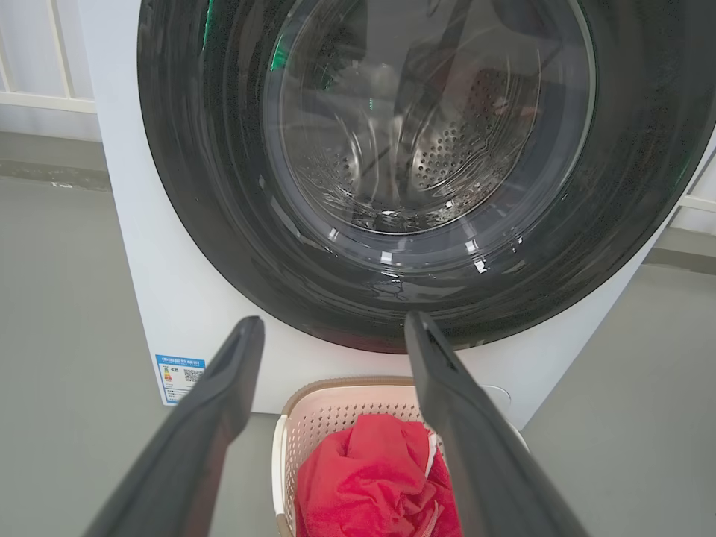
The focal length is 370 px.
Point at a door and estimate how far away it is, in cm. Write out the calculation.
Pixel: (205, 187)
Edges: (159, 177), (691, 177)
Size in the image = 691 - 159 = 532 px
Real size ~ 45.4 cm
Distance from the camera = focal length * real size / size in the image = 370 * 45.4 / 532 = 31.6 cm
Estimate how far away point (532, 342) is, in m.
0.47
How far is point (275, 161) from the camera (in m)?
0.34
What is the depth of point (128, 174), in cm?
33.6
